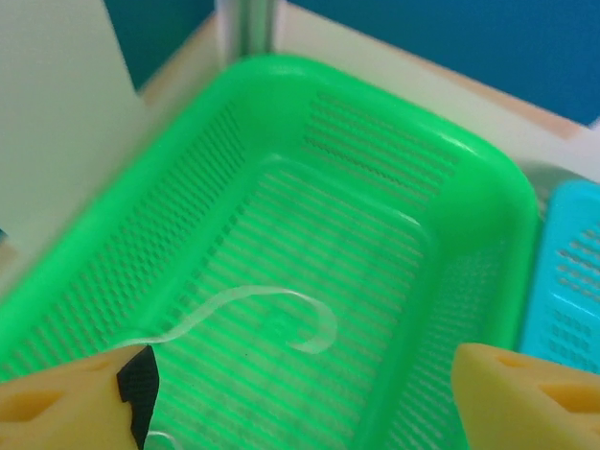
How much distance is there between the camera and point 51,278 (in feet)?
0.65

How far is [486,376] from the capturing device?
0.258 ft

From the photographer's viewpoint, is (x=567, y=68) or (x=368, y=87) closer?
(x=567, y=68)

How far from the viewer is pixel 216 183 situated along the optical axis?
319 mm

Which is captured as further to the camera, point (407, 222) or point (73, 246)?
point (407, 222)

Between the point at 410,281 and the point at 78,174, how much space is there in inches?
10.45

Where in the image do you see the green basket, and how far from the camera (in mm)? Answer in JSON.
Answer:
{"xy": [471, 176], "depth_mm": 303}

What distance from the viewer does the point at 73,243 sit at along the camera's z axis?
0.21 metres

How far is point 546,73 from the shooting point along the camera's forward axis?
0.839ft

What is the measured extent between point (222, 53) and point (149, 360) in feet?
0.90

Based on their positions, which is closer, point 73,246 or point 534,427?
point 534,427

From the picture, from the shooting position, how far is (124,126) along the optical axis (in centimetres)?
23.6

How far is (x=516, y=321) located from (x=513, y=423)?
18.2 centimetres

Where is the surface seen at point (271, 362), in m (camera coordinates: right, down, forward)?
(-0.022, 0.104, 0.287)

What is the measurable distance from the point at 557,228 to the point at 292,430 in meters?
0.23

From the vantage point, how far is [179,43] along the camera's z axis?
9.97 inches

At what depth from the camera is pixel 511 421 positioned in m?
0.07

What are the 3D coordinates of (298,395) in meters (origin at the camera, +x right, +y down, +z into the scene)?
(-0.001, 0.126, 0.279)
